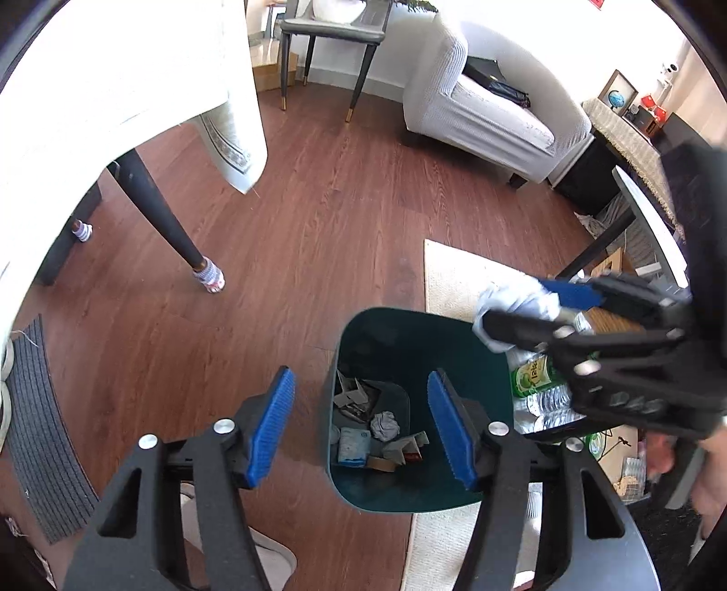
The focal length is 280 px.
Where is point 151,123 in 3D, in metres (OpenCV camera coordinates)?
(-0.168, -0.143, 0.141)

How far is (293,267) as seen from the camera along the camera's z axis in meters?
0.641

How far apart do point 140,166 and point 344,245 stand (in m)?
0.523

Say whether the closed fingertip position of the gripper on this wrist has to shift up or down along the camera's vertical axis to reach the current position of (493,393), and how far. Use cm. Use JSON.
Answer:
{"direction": "down", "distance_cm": 8.7}

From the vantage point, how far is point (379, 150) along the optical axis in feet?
3.171

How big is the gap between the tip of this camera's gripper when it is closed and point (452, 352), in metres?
0.299

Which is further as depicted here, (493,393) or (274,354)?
(274,354)

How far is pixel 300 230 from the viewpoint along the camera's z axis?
0.696m

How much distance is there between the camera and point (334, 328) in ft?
1.958

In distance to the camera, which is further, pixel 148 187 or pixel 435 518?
pixel 435 518

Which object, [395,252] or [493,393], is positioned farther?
[395,252]

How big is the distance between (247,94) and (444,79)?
2.625 feet

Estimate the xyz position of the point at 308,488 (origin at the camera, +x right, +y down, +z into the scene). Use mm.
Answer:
(-98, 350, 430)

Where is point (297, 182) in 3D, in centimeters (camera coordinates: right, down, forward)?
(-19.2, -36.2, 78.1)

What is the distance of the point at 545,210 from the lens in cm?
113.6

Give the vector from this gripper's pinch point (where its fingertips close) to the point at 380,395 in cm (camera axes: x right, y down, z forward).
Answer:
(3.8, 15.5, 40.8)

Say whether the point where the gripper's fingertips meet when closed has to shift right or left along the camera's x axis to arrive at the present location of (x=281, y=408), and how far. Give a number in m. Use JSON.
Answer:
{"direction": "left", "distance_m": 0.031}

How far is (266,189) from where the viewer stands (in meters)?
0.738

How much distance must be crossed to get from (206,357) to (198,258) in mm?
197

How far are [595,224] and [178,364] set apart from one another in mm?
2124

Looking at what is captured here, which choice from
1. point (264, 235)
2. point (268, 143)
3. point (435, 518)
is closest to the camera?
point (435, 518)

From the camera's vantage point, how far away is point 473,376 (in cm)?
37.4

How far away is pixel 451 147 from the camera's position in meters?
1.145

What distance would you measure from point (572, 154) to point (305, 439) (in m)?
1.858

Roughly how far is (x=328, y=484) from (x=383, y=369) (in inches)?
9.81

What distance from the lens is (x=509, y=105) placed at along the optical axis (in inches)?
30.16

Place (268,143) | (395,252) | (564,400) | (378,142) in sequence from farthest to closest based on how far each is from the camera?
(378,142), (268,143), (395,252), (564,400)
